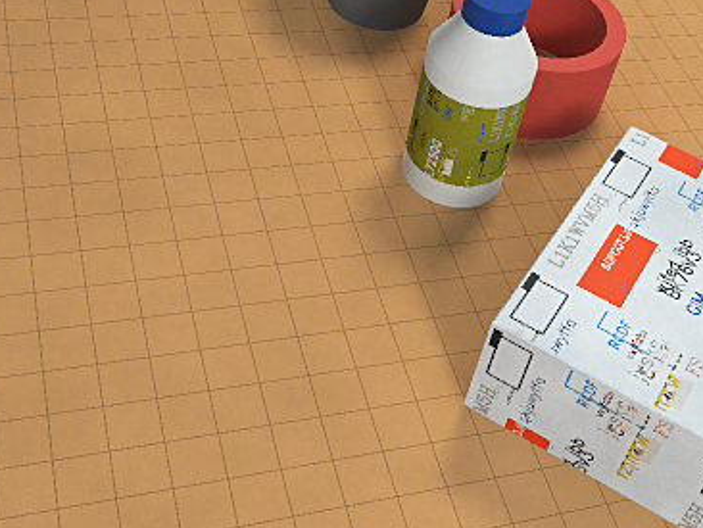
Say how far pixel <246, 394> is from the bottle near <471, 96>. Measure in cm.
16.9cm
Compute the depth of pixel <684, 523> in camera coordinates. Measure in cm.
46.2cm
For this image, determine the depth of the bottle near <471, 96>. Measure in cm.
52.0cm
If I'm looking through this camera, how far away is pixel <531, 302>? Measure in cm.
45.9cm
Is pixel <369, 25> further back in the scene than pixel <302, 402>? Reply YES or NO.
YES
